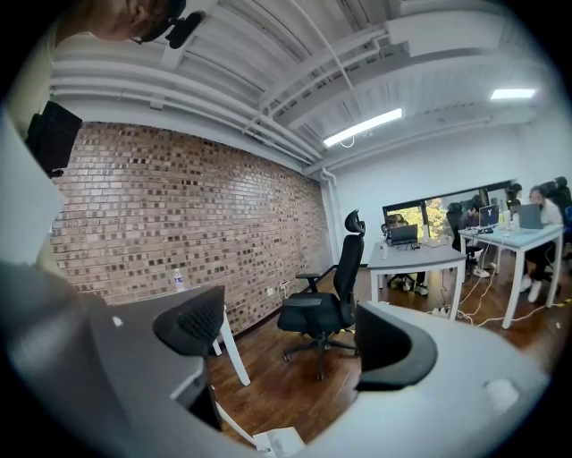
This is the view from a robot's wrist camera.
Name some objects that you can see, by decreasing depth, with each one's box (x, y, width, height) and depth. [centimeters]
1. white fluorescent light: [324, 108, 78, 39]; 175.5 cm
2. laptop: [390, 225, 27, 21]; 136.8 cm
3. clear plastic bottle: [380, 239, 8, 20]; 108.5 cm
4. clear plastic bottle: [173, 268, 13, 24]; 81.6 cm
5. black office chair: [278, 210, 88, 170]; 76.9 cm

